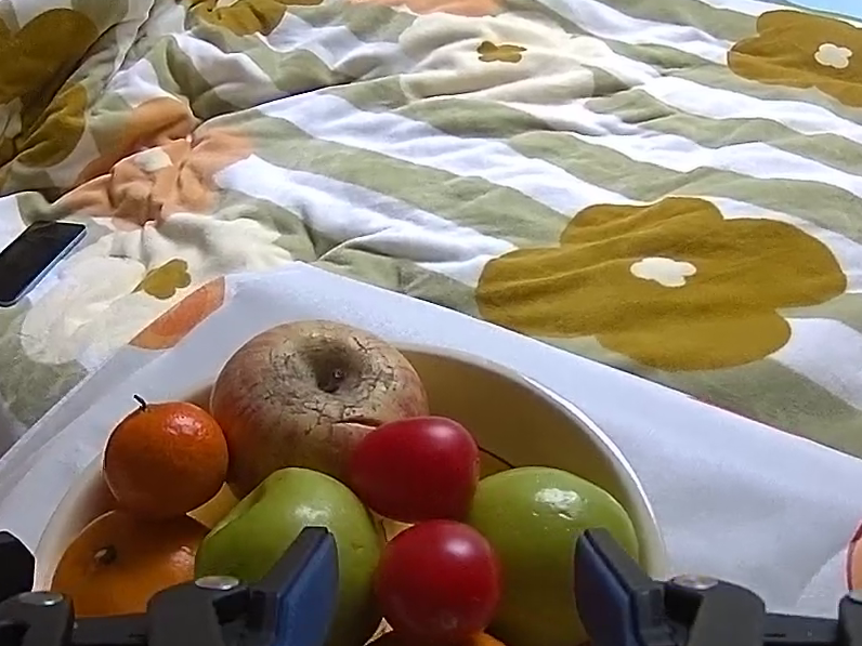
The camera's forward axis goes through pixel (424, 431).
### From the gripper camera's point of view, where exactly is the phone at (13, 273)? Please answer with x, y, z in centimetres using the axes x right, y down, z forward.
(-44.9, -8.5, 75.1)

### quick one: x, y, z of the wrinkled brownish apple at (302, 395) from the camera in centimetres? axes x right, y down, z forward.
(-4.3, 1.2, 24.0)

